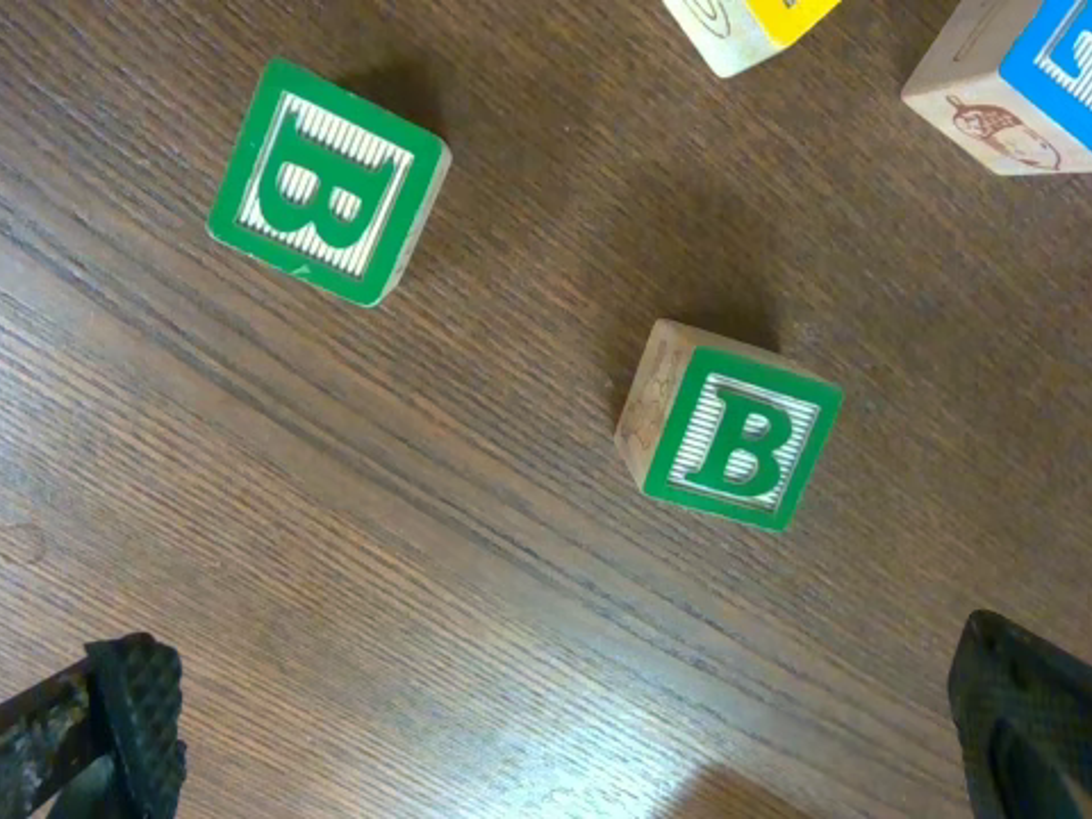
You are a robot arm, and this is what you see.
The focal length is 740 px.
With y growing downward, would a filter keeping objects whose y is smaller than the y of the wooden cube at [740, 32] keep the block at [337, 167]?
No
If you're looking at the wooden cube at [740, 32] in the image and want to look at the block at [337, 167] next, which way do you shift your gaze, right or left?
Left
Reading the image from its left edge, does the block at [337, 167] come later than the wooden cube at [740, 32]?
No
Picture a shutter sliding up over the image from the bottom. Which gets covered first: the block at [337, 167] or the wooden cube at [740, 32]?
The block
